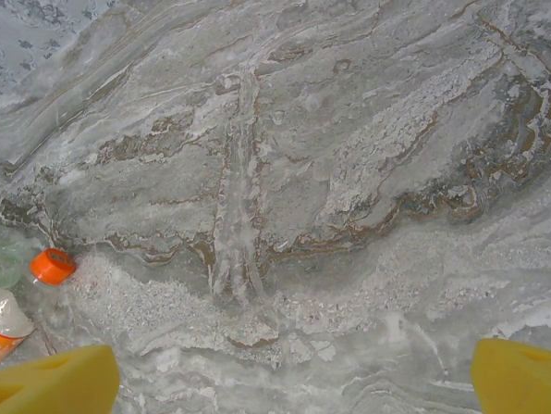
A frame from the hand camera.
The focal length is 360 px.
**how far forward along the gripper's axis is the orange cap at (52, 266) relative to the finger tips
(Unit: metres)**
0.195 m

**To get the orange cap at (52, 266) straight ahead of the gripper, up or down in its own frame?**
down

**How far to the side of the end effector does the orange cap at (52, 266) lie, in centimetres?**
20.7 cm left

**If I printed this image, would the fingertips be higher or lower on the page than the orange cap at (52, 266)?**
lower

